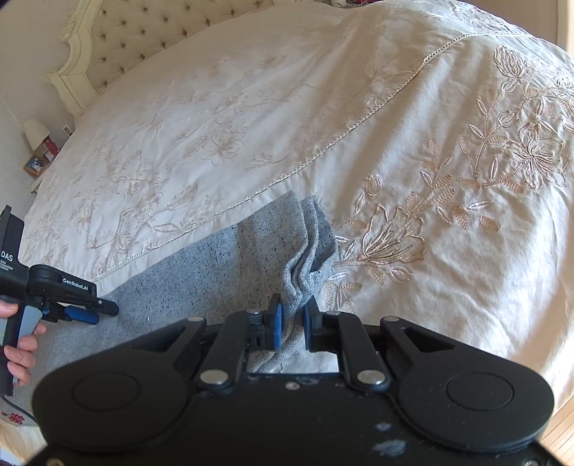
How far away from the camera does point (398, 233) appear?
214 mm

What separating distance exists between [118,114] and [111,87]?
0.773m

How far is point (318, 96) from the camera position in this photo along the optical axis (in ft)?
1.282

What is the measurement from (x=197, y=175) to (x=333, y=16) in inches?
34.74

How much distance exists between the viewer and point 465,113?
195 mm

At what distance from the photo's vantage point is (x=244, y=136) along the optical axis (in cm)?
42.1

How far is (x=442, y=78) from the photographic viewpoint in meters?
0.215

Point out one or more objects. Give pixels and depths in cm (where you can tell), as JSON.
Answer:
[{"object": "pants", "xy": [230, 272]}, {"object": "bed", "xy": [251, 118], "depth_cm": 44.4}]

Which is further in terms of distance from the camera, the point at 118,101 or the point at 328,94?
the point at 118,101

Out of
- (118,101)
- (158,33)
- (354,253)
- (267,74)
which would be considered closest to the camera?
(354,253)

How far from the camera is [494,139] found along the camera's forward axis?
0.172m

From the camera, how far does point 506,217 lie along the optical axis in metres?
0.155

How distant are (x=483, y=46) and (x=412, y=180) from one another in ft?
0.657

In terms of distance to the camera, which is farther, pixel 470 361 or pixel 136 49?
pixel 136 49

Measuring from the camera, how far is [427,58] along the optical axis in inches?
9.08

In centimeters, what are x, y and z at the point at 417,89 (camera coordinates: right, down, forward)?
(13.0, -15.7, 23.1)

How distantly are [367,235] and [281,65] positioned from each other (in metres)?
0.531

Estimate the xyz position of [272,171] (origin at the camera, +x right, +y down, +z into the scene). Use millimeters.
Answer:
(-29, -88, 346)
